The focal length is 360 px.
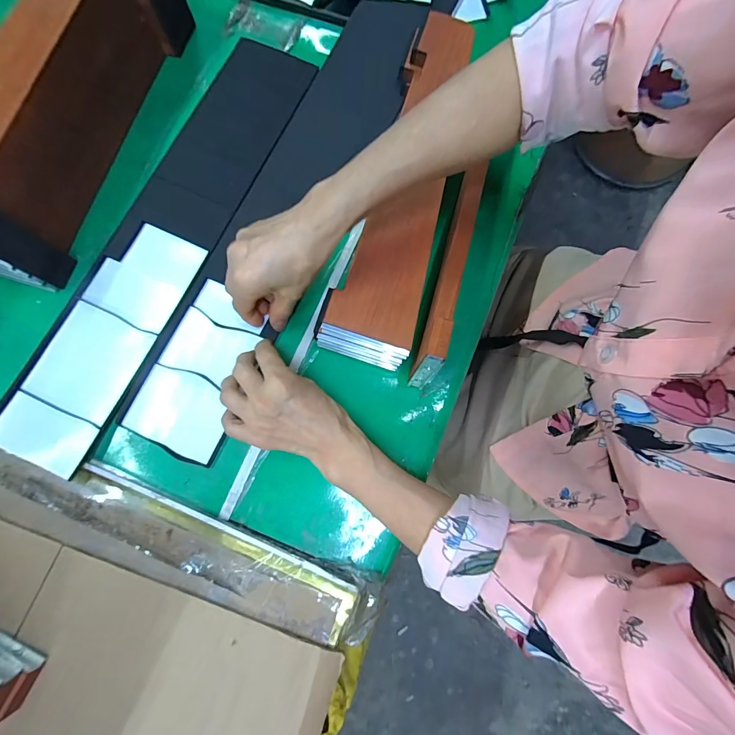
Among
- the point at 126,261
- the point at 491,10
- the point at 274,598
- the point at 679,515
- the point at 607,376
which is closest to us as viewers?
the point at 679,515

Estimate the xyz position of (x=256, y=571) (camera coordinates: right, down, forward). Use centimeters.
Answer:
(-9.7, 17.8, 30.5)

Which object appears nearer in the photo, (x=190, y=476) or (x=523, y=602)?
(x=523, y=602)

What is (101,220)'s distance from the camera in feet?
1.201

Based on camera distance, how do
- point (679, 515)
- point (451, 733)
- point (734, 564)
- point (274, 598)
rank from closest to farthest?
point (734, 564) < point (679, 515) < point (274, 598) < point (451, 733)

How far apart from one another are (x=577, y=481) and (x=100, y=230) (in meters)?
0.560

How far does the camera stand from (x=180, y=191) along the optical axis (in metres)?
0.371

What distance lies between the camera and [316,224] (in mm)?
266

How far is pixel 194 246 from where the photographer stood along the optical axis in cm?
36.2

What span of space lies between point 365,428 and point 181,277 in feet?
0.774

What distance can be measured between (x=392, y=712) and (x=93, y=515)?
961mm

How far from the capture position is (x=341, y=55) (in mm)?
410

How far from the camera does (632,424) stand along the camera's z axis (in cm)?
20.6

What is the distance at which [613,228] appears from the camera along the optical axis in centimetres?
116.2

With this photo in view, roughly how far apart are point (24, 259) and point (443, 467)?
1.620 feet

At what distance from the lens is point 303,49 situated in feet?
1.346

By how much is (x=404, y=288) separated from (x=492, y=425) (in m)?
0.239

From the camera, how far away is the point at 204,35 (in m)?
0.431

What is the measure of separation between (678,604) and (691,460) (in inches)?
2.90

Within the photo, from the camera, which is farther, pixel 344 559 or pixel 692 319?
pixel 344 559

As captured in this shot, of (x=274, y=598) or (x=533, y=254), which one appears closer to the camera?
(x=274, y=598)

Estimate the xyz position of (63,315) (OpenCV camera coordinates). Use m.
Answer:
(-0.294, -0.049, 0.341)

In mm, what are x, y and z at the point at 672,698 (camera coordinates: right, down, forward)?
(149, 162, 174)
